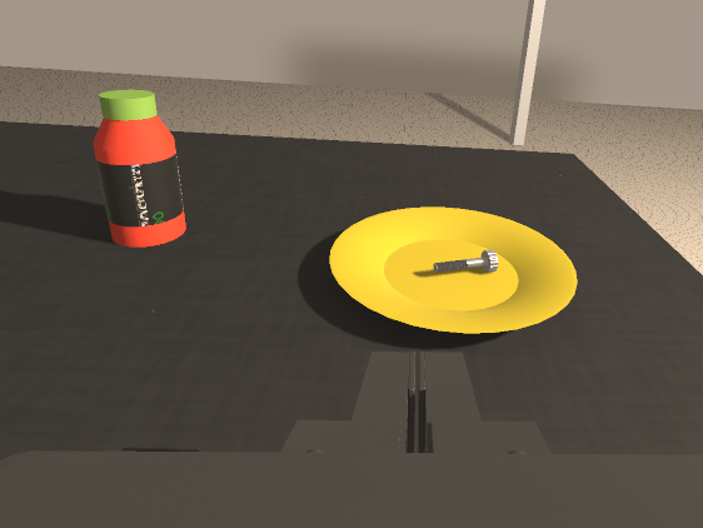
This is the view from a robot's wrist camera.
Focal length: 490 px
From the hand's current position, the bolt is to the right.
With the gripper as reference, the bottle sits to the left.
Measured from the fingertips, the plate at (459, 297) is 0.14m away.
